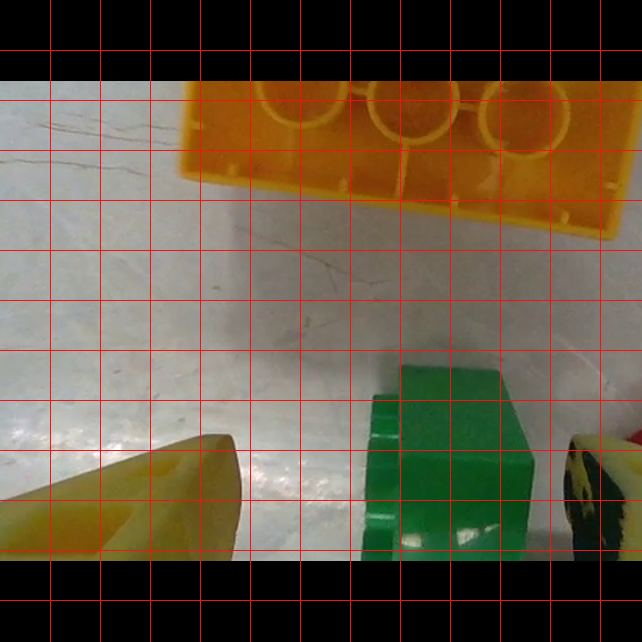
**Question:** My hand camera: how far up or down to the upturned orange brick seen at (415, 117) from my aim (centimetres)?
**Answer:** up 4.5 centimetres

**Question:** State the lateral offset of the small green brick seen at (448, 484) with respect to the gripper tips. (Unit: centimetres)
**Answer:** right 0.7 centimetres

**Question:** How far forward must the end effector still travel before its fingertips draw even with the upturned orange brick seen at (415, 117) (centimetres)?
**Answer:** about 3.2 centimetres

